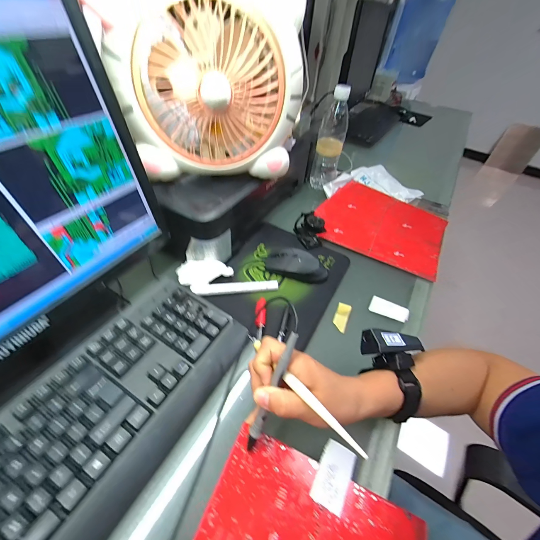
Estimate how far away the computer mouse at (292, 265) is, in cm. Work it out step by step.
Opposite edges: (264, 260), (328, 276)
Actual size ≈ 11.9 cm
Apparent size = √((328 - 264)² + (276 - 260)²) = 66 px
Focal length ≈ 260 px
Depth = focal length × actual size / apparent size = 260 × 11.9 / 66 = 46.9 cm
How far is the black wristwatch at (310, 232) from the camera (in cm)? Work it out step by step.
Opposite edges: (309, 211), (309, 249)
Actual size ≈ 7.7 cm
Apparent size = 249 - 211 = 38 px
Depth = focal length × actual size / apparent size = 260 × 7.7 / 38 = 52.7 cm
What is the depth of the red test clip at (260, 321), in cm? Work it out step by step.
Opposite edges: (260, 297), (260, 341)
Actual size ≈ 6.5 cm
Apparent size = 341 - 297 = 44 px
Depth = focal length × actual size / apparent size = 260 × 6.5 / 44 = 38.4 cm
